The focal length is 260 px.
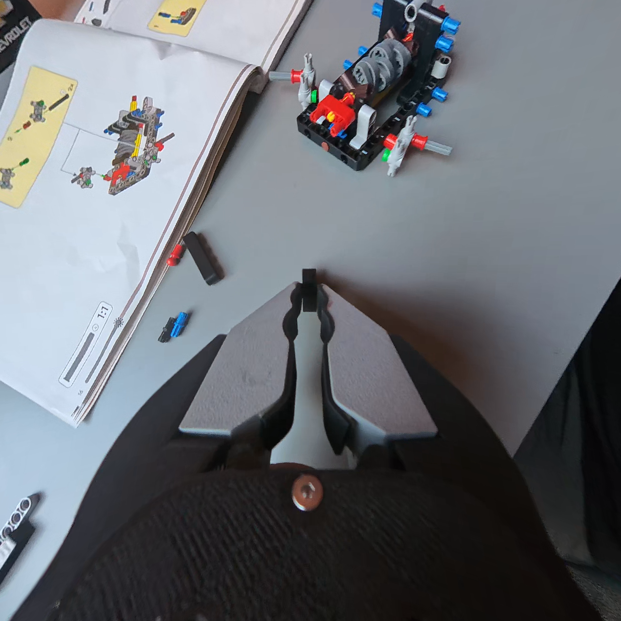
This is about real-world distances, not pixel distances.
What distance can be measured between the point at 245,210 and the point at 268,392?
0.140 metres

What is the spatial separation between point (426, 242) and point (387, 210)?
0.103 feet

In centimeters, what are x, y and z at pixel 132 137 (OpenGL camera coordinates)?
(-12.8, 12.5, -18.8)

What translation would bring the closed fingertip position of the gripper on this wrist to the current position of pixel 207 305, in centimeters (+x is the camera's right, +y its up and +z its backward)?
(-6.5, -1.2, -1.3)

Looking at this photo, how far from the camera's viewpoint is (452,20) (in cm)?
14.0

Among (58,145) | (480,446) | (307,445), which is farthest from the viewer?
(58,145)

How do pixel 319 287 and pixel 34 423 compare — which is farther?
pixel 34 423

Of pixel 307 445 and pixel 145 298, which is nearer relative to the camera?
pixel 307 445

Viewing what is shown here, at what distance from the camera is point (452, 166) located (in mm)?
166

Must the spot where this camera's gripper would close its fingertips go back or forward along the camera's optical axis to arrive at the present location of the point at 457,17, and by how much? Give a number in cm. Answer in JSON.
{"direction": "forward", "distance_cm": 3.5}

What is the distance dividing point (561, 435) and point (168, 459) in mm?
303

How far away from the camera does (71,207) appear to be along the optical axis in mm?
186

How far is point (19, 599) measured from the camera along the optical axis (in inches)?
5.61

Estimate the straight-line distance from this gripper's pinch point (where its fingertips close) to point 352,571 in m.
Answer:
0.125

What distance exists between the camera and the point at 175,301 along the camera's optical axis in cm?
16.9

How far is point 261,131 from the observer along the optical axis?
0.614ft

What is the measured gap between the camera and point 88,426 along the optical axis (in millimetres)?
158

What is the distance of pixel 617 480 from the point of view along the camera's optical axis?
19.9cm

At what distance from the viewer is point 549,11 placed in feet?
0.588

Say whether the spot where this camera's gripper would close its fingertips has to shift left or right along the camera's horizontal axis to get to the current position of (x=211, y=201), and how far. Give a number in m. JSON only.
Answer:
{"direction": "left", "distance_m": 0.068}

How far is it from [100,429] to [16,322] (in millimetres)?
97

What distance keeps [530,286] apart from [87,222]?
0.936 feet

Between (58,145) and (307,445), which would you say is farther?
(58,145)

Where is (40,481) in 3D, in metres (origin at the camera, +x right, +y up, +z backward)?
(-0.160, -0.101, -0.154)

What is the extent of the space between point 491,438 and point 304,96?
0.670 ft

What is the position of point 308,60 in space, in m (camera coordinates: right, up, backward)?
(-0.001, 0.157, -0.163)

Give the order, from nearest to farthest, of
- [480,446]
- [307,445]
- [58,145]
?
[480,446] → [307,445] → [58,145]
